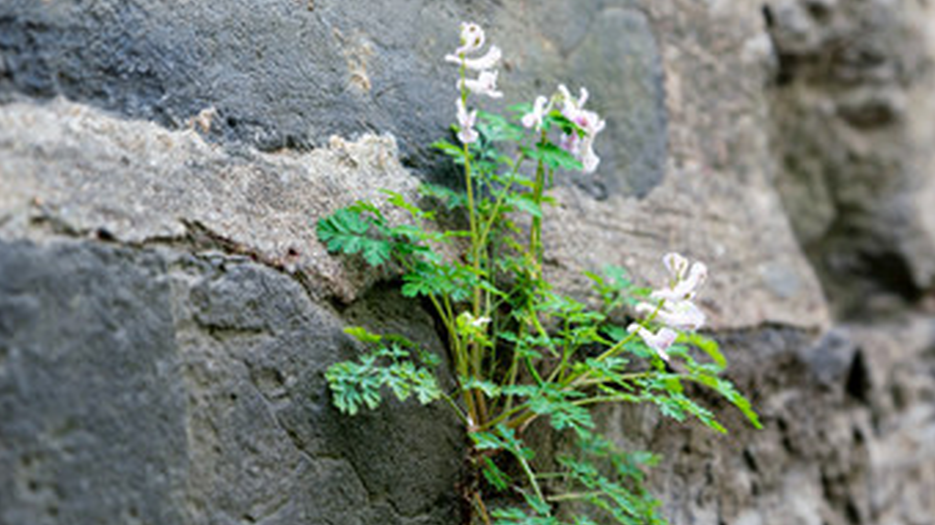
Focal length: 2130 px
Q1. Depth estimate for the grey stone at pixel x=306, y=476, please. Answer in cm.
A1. Roughly 78.2 centimeters from the viewpoint.

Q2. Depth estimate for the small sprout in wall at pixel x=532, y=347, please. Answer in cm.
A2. Roughly 83.7 centimeters from the viewpoint.

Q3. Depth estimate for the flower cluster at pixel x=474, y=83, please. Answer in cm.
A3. Roughly 83.1 centimeters from the viewpoint.

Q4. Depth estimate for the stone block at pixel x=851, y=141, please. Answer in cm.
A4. Roughly 103.0 centimeters from the viewpoint.

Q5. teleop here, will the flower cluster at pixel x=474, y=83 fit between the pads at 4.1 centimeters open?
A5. Yes.

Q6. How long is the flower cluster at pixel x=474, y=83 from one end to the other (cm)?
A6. Somewhere around 4.6 centimeters.

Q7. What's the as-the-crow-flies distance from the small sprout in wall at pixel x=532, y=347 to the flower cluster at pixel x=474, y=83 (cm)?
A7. Straight line: 10.5 centimeters.

